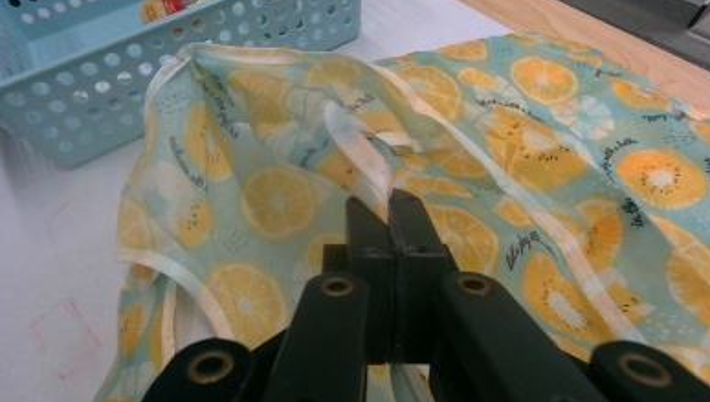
Q: Give me the range from the camera to pixel (694, 323).
A: The depth is 208 mm.
Q: For this image, determine the depth of pixel (107, 298).
A: That's 237 mm.
Q: Camera-to-pixel (690, 219) range?
A: Approximately 248 mm.
Q: Which has the larger depth value, pixel (77, 89) or pixel (505, 388)?
A: It's pixel (77, 89).
